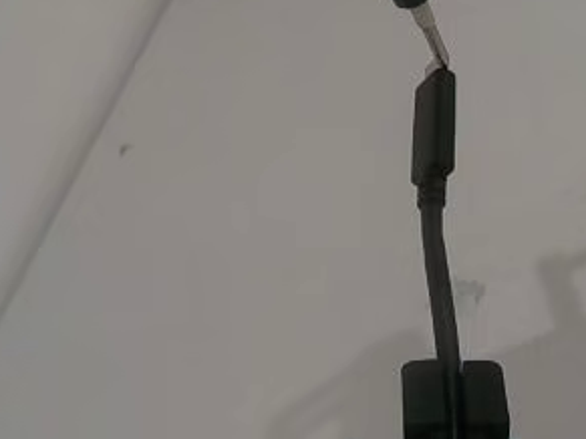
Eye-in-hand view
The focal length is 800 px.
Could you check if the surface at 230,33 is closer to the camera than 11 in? No
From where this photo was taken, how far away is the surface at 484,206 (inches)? About 13.4 in
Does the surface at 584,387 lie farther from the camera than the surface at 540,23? No
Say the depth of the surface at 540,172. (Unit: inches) About 13.3 in
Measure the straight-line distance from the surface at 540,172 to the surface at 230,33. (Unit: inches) About 9.6 in
